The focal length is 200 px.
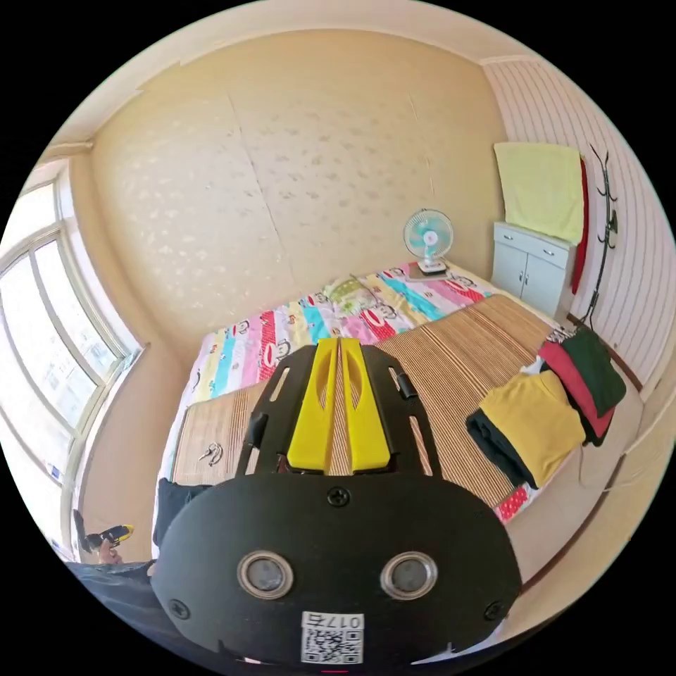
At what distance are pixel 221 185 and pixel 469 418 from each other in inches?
85.94

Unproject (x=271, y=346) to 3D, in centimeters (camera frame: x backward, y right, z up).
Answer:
(-140.3, -49.4, -2.0)

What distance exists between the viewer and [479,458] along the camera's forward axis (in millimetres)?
539

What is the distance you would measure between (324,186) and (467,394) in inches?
70.24

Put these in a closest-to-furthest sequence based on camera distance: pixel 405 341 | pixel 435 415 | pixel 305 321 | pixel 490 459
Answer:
pixel 490 459, pixel 435 415, pixel 405 341, pixel 305 321

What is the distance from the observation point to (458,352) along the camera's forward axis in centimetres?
93.0

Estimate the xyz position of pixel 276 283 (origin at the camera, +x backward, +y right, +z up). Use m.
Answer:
(-1.734, -0.579, 0.566)

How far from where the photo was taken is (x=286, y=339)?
143.3cm

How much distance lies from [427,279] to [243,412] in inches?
68.12

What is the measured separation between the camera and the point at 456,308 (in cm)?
119.3

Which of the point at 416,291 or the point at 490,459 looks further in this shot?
the point at 416,291

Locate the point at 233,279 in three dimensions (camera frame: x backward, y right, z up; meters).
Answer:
(-1.609, -0.966, 0.590)

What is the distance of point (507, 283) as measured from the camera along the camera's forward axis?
1.92 meters

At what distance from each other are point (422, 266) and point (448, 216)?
720 mm

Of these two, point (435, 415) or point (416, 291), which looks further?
point (416, 291)

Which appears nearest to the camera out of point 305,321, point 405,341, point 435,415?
point 435,415

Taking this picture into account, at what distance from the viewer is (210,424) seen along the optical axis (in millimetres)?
964

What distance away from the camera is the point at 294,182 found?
4.140 feet

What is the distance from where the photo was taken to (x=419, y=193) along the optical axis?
1478 mm

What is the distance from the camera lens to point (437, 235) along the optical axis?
1.39 meters

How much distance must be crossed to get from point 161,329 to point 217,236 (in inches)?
47.72

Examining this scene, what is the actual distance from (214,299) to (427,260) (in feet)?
6.85

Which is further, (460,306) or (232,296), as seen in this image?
(232,296)
